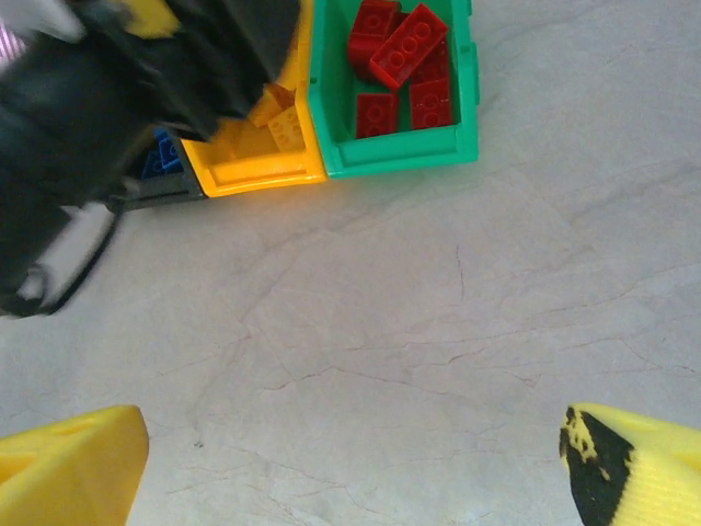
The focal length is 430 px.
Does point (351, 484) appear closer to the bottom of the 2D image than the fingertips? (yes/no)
Yes.

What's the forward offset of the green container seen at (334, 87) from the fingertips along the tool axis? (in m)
0.316

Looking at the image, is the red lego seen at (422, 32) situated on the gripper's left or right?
right

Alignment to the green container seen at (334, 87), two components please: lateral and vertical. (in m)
0.012 to the left, then 0.047 up

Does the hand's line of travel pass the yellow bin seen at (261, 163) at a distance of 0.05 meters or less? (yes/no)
No.

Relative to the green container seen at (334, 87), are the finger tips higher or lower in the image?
Lower.

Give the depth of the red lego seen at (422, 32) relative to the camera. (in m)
0.349

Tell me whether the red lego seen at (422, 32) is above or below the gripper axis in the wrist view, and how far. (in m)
0.088 up

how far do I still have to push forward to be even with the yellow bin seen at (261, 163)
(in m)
0.300

